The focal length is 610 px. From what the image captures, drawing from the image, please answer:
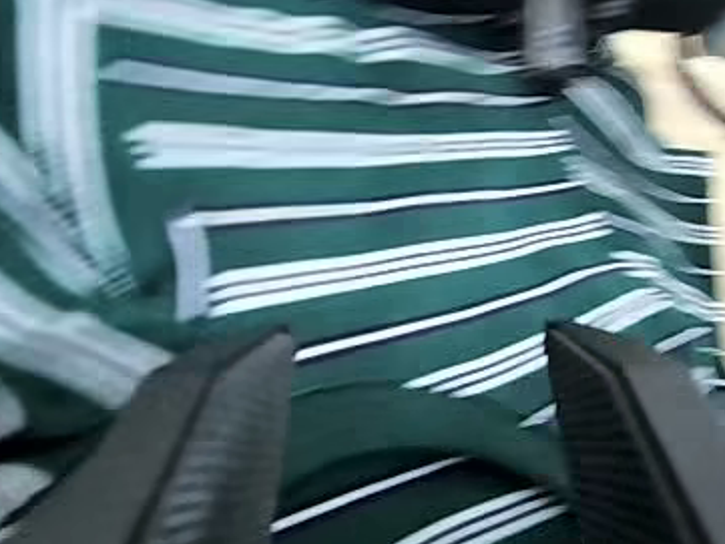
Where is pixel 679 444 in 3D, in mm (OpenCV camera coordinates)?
(34, 18, 64)

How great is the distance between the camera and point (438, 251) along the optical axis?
196 mm

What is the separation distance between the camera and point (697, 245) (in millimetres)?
299

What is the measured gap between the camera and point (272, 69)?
0.620 feet

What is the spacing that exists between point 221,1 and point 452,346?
0.125 m

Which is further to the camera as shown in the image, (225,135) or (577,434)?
(225,135)

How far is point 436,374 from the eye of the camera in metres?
0.176

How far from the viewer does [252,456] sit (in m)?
0.080

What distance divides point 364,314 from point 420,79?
0.319 feet

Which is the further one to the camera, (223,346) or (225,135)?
(225,135)

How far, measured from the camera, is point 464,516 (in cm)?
16.0

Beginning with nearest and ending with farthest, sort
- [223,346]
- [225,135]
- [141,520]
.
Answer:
[141,520], [223,346], [225,135]

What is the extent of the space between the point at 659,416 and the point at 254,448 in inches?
1.96

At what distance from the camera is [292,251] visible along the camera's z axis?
0.550 ft

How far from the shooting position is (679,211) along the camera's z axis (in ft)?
0.990

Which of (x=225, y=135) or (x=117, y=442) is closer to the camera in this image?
(x=117, y=442)

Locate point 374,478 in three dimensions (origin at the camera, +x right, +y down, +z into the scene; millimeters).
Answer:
(3, 52, 150)

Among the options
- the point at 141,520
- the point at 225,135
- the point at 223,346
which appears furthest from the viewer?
the point at 225,135

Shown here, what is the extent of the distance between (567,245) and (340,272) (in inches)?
4.24

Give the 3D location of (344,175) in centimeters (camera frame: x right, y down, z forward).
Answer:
(-0.5, -2.9, 18.8)

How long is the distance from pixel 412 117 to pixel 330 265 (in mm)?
72

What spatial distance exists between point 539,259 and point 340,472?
11.7 centimetres

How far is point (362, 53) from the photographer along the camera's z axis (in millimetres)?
211
